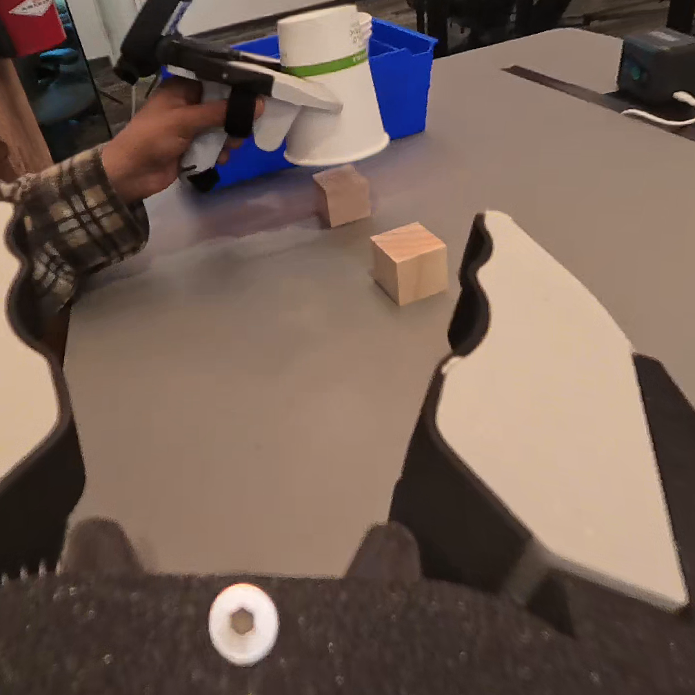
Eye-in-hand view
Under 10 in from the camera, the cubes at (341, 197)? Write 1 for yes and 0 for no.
0

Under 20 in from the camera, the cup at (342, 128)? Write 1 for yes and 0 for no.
1

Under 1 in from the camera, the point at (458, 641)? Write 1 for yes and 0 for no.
0

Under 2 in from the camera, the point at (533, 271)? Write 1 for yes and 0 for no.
0

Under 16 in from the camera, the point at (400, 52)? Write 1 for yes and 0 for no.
0

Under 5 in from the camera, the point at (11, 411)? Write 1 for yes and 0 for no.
1

